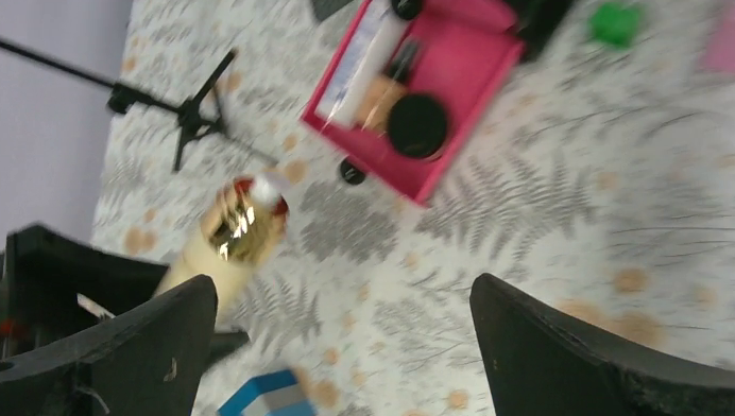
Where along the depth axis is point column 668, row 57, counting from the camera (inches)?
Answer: 14.5
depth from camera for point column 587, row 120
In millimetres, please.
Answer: 391
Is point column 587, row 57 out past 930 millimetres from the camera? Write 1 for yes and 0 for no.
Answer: 0
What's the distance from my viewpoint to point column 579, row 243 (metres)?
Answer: 0.379
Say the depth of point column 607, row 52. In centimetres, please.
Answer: 39.2
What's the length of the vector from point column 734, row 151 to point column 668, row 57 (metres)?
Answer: 0.086
